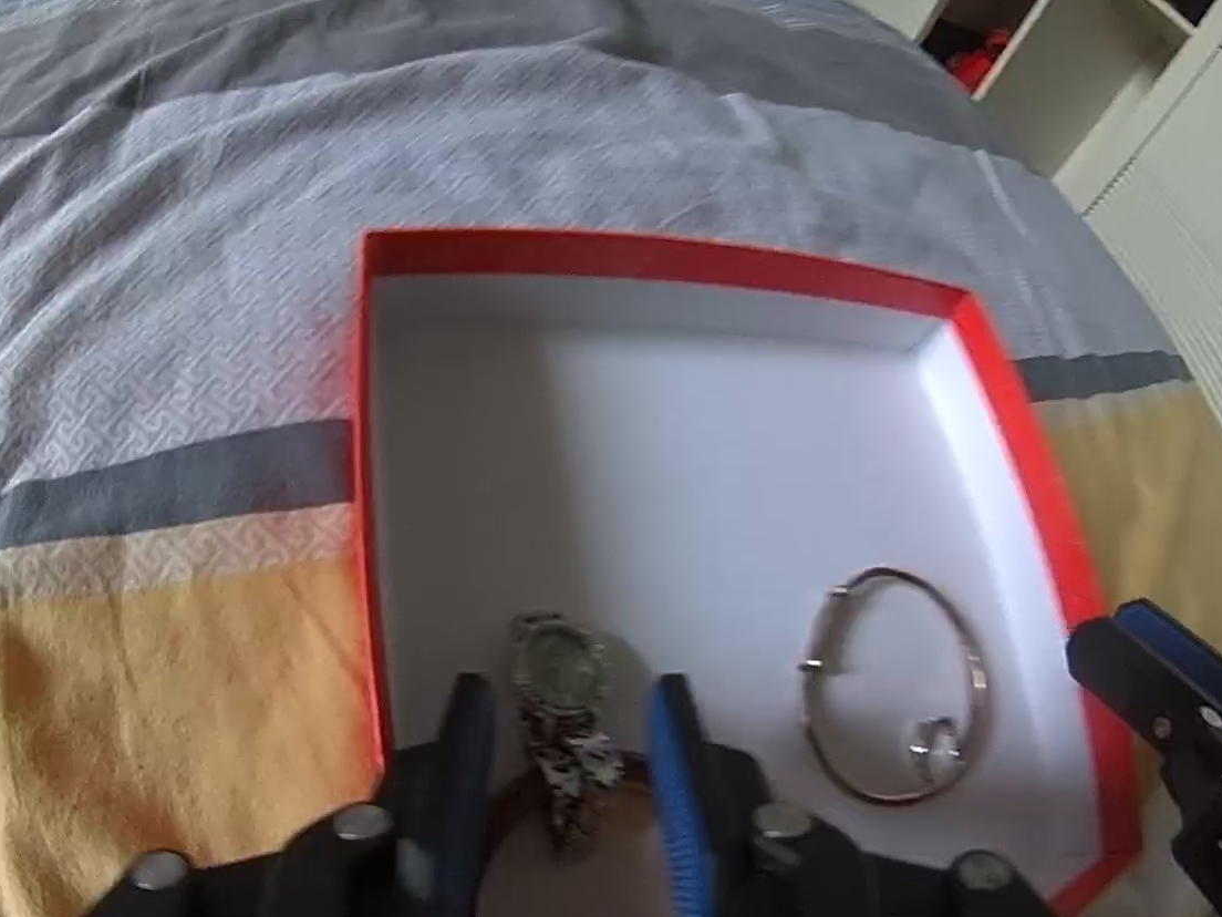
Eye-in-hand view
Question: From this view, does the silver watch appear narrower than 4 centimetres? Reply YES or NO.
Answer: YES

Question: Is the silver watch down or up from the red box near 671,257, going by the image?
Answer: down

